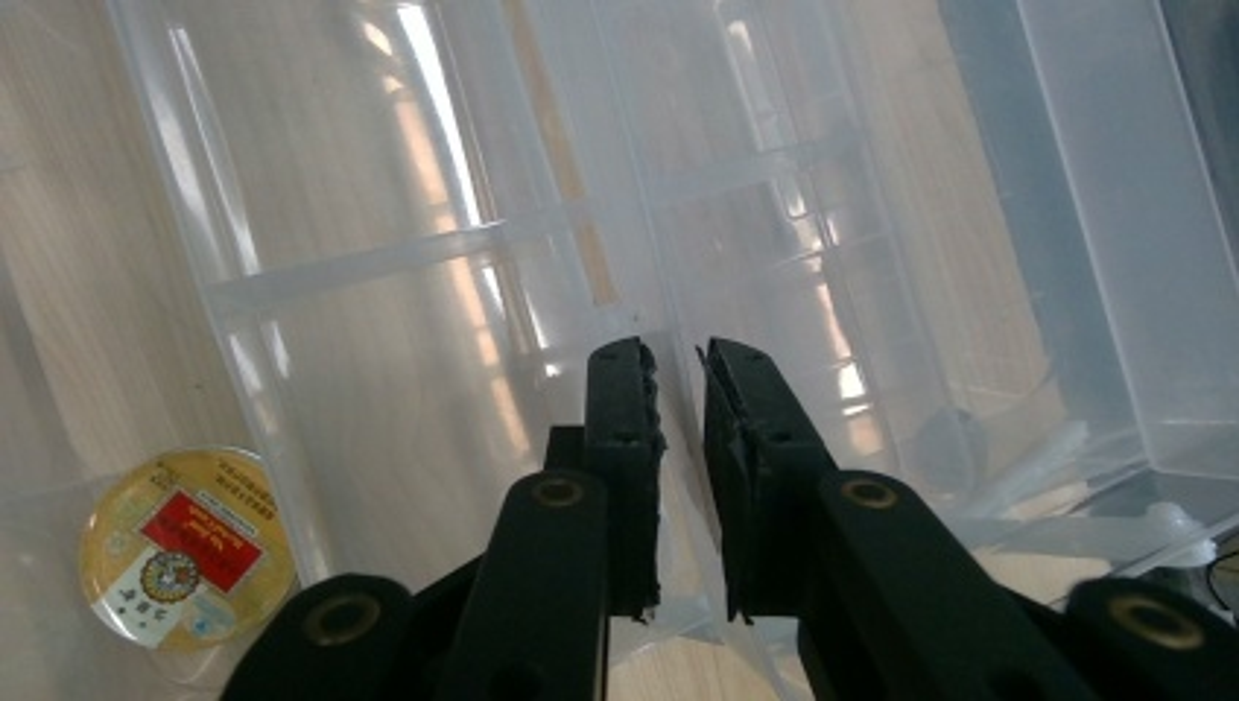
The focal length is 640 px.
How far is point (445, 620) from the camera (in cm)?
6.3
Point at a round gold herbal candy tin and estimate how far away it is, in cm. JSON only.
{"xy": [188, 559], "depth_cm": 21.9}
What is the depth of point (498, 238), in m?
0.28
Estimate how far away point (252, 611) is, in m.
0.22
